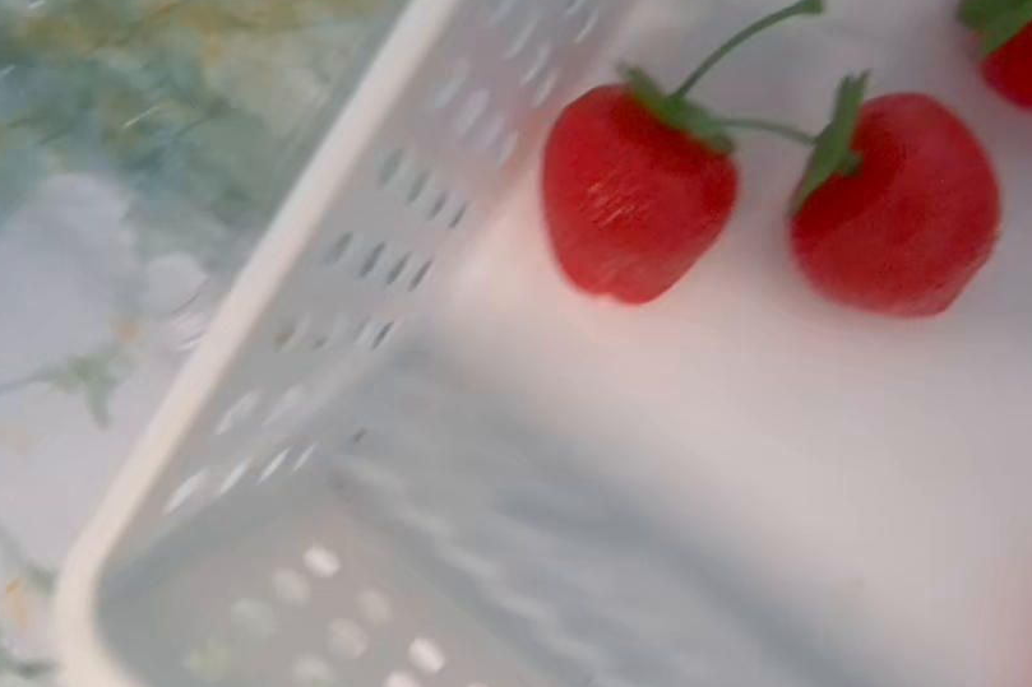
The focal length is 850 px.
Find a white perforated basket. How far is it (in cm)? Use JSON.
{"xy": [507, 552], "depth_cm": 20.1}
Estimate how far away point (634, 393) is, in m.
0.197
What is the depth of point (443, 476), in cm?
20.4
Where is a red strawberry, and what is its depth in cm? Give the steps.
Pixel: (898, 207)
Endpoints: (807, 169), (994, 243)
Size in pixels = sqrt((994 - 807)^2 + (243 - 169)^2) = 201 px
Physical size: about 3.9 cm
Depth = focal length * physical size / size in pixels = 850 * 3.9 / 201 = 16.5 cm
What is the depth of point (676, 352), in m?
0.196
